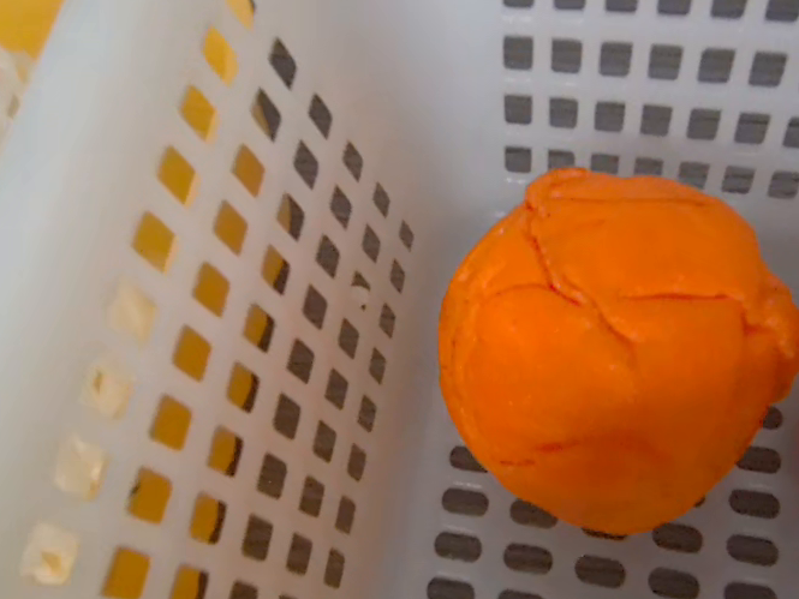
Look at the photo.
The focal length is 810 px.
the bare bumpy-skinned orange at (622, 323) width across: 0.056m
